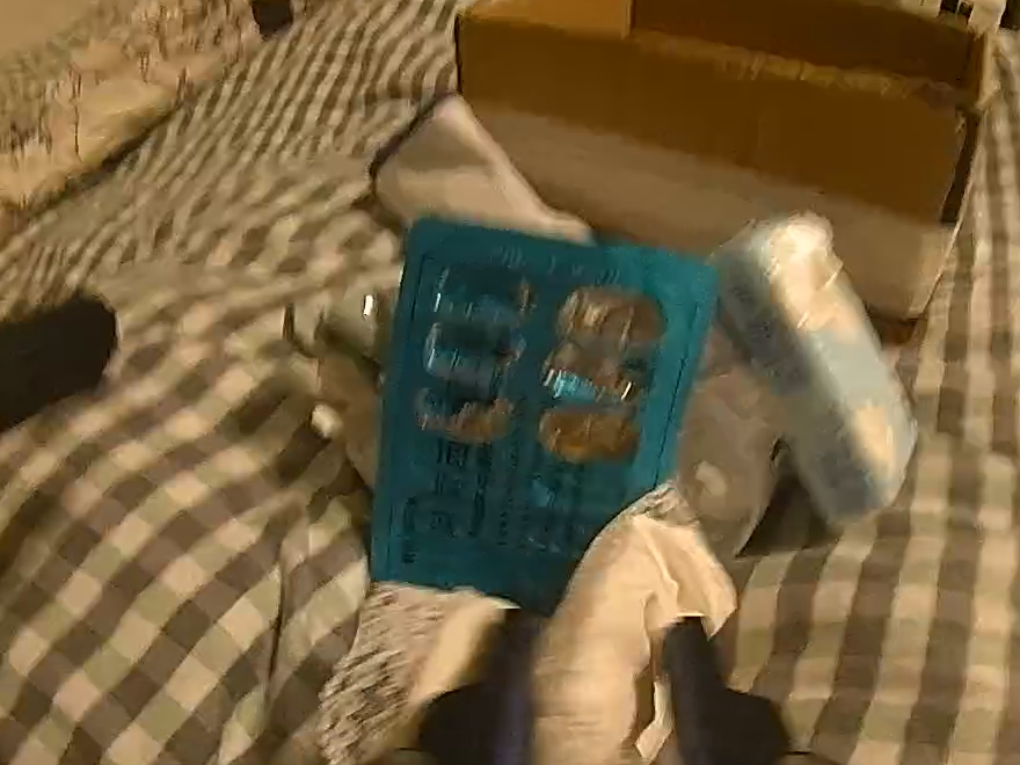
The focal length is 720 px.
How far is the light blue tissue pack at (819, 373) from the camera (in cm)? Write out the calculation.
True span ≈ 7.4 cm
Edges: (750, 226), (884, 509)
Span in pixels = sqrt((884 - 750)^2 + (509 - 226)^2) = 313 px
Depth = focal length * true span / span in pixels = 720 * 7.4 / 313 = 17.0 cm
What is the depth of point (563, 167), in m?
0.284
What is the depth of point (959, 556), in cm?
15.5
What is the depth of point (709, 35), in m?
0.381
